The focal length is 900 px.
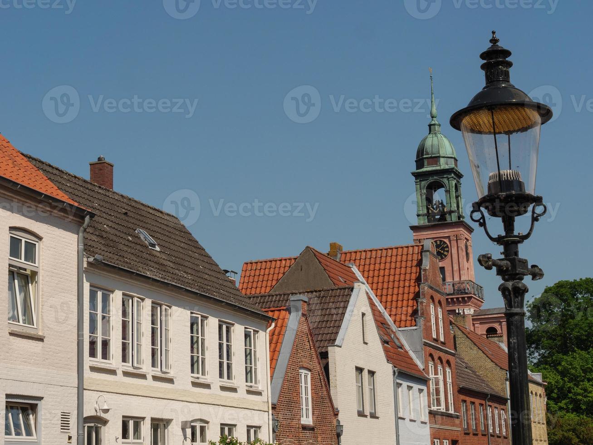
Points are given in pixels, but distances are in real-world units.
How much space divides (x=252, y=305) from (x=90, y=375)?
8.64 metres

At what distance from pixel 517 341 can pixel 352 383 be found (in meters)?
23.5

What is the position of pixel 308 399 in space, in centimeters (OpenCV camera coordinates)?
(37, 557, 2842)

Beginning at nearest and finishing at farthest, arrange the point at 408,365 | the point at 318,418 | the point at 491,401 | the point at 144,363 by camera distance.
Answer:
the point at 144,363
the point at 318,418
the point at 408,365
the point at 491,401

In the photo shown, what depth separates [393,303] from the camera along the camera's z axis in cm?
4144

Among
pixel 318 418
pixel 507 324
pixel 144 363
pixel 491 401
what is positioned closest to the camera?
pixel 507 324

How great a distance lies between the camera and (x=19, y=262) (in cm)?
1698

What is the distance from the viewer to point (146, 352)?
21.0 metres

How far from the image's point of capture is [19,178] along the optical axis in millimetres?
17625

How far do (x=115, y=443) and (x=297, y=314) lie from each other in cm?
1065

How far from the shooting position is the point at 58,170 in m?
22.9

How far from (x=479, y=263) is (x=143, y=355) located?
43.8 ft

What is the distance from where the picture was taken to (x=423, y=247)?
141 ft

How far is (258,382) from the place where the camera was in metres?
26.6

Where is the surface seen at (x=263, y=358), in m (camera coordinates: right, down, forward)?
(-0.99, 4.06, 27.11)

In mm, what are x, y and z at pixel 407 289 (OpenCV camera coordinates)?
(5094, 3059, 41625)

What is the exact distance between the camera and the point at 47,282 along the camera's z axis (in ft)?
57.7

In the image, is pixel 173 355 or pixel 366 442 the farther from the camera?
pixel 366 442

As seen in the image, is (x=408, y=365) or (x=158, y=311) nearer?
(x=158, y=311)

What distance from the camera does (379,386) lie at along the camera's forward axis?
110ft

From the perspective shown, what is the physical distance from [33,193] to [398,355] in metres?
22.6

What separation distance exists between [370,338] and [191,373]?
1153 cm

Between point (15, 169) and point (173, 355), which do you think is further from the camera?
point (173, 355)
